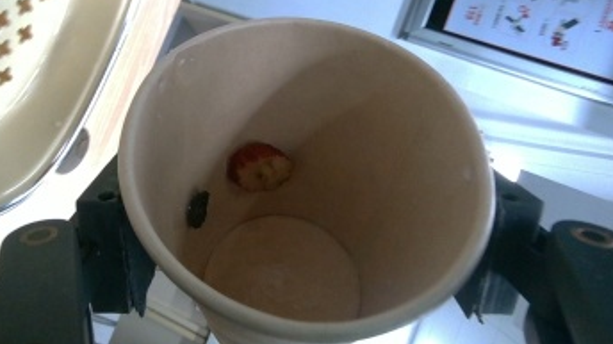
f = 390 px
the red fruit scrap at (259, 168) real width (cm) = 2.3
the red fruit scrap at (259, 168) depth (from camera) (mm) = 133
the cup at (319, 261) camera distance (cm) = 13.8
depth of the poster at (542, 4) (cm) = 129.5
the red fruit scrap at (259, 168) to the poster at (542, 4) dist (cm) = 157.7
